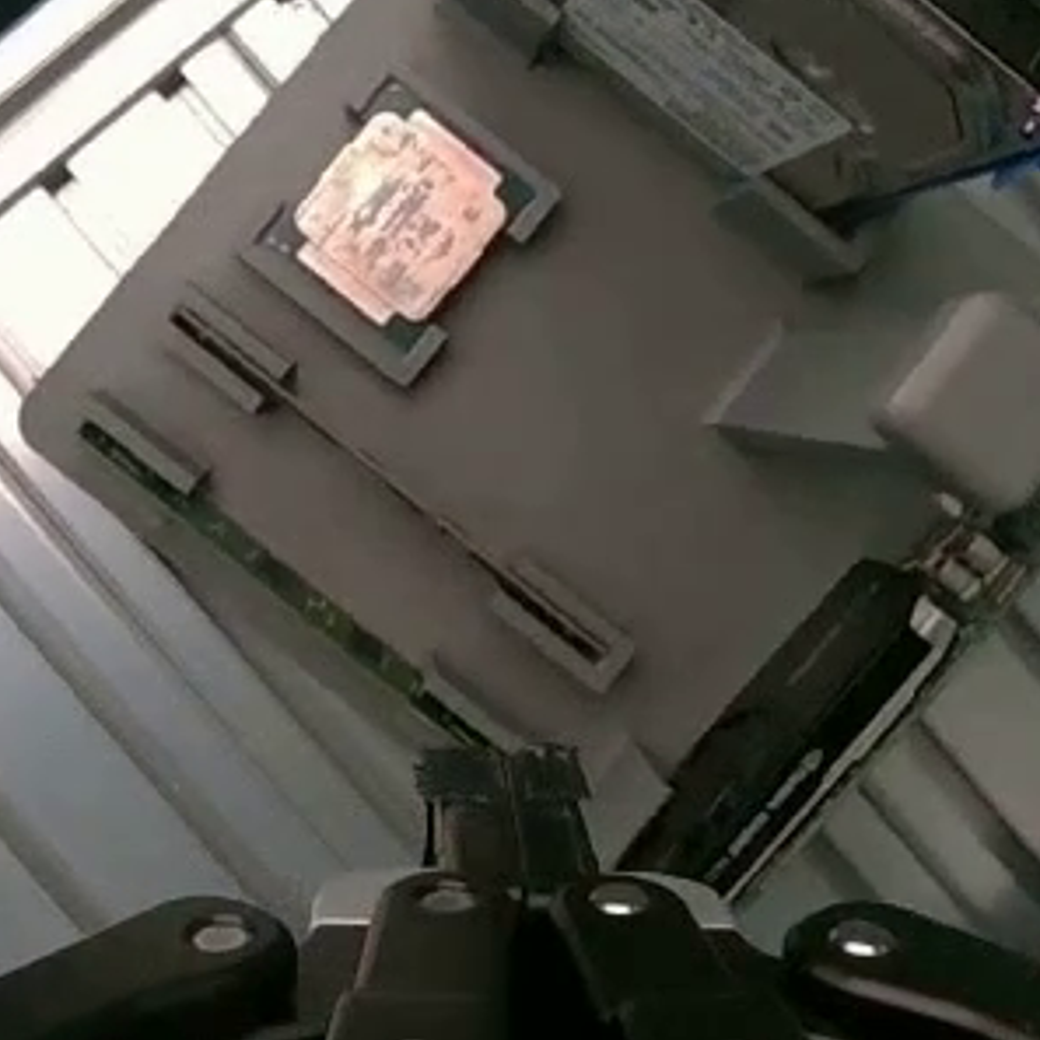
If you stood behind the lens, would the processor chip @ (397, 222) be on your right compared to the hard drive?
Answer:
no
If the items were numbered upward starting from the bottom of the picture, which of the processor chip @ (397, 222) or the hard drive gets the larger number?
Answer:
the hard drive
Which sideways nudge to the processor chip @ (397, 222) is the risky one with the hard drive nearby, right or left from the camera's view?
Answer:
right
Comparing closeness to the camera, which of these claims is accurate: the processor chip @ (397, 222) is nearer or the hard drive is nearer?
Answer:
the hard drive is nearer
Suppose a cable pulls the hard drive and the processor chip @ (397, 222) toward the lens at the same speed. Does the processor chip @ (397, 222) arrive first?
Answer:
no
